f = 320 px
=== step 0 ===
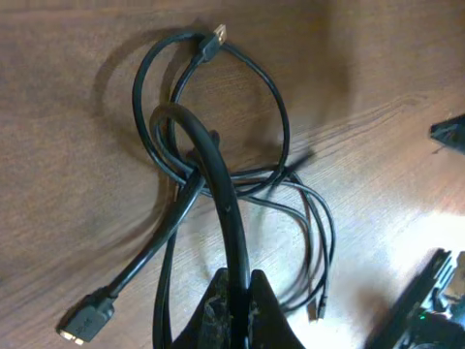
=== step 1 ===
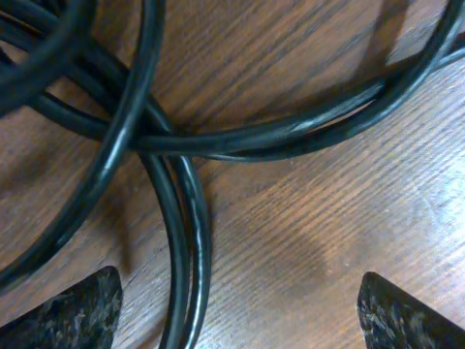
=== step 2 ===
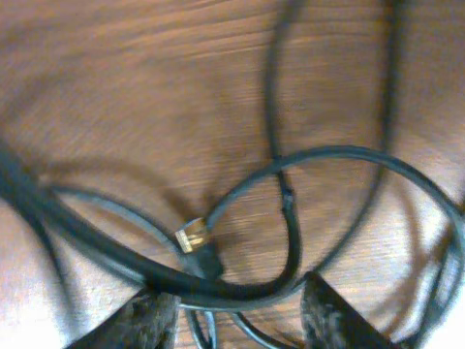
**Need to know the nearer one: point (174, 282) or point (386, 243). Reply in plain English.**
Comparing point (174, 282) with point (386, 243), the nearer to the camera is point (174, 282).

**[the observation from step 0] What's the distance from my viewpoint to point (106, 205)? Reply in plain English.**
The camera sees point (106, 205) at a depth of 22.0 centimeters.

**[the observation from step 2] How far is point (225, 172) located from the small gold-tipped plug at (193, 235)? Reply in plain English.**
Going straight from point (225, 172) to the small gold-tipped plug at (193, 235) covers 3.6 centimeters.

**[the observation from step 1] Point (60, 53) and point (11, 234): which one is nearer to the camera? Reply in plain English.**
Comparing point (60, 53) with point (11, 234), the nearer to the camera is point (60, 53).

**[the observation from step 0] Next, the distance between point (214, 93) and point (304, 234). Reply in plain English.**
The distance from point (214, 93) to point (304, 234) is 18.5 centimeters.

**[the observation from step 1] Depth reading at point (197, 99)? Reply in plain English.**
Measured from the camera, point (197, 99) is 9.6 centimeters away.

